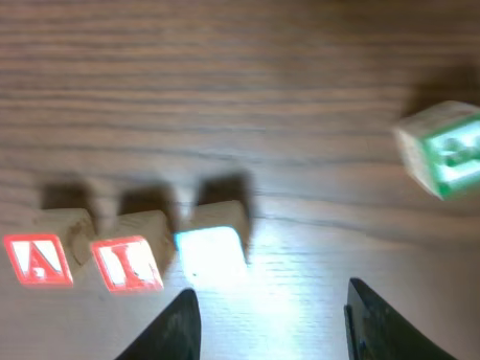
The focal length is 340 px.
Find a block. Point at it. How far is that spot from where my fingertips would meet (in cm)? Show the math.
Where the fingertips would meet: at (261, 311), depth ≈ 9.5 cm
Block: at (448, 137), depth ≈ 13.9 cm
Forward = object depth - fingertip depth = 13.9 - 9.5 = 4.4 cm
Right of the fingertips ≈ 7.7 cm
Down from the fingertips ≈ -5.5 cm
Straight-line distance = √(forward² + right² + down²) = √(4.4² + 7.7² + (-5.5)²) = 10.4 cm
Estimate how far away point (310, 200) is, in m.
0.185
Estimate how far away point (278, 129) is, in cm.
17.1
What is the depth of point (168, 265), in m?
0.189
